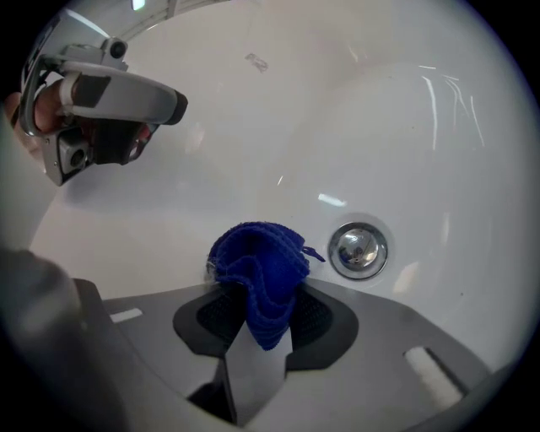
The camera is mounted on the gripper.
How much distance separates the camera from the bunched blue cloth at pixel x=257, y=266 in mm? 86
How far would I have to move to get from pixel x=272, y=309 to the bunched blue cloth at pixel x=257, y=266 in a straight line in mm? 34
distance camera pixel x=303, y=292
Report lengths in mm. 77
